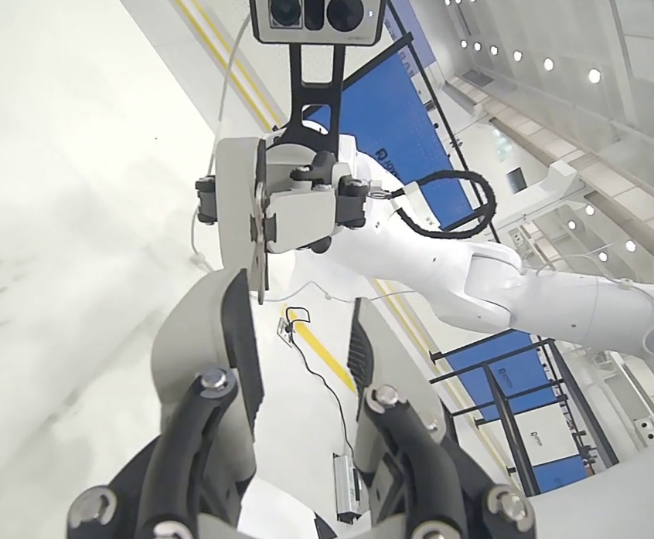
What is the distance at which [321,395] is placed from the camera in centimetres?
213.9

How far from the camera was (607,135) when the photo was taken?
5.359m

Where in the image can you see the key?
(257, 254)

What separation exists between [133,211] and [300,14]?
249mm

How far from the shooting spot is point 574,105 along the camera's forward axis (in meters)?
5.851

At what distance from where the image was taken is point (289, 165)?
0.748 ft

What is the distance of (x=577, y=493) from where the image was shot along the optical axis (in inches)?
13.43

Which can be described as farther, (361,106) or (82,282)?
(361,106)

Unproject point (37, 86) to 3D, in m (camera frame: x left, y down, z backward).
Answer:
(0.253, -0.161, -0.316)

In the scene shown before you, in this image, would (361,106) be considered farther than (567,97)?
No

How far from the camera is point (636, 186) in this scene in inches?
201.40

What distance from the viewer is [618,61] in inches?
191.69

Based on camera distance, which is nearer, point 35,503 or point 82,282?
point 35,503

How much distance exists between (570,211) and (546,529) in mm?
6491

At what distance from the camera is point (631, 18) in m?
4.457

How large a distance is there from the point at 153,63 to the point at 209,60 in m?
2.383

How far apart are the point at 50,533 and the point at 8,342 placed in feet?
0.381

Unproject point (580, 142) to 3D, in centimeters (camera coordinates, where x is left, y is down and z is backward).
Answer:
(-379.4, -190.3, -576.2)
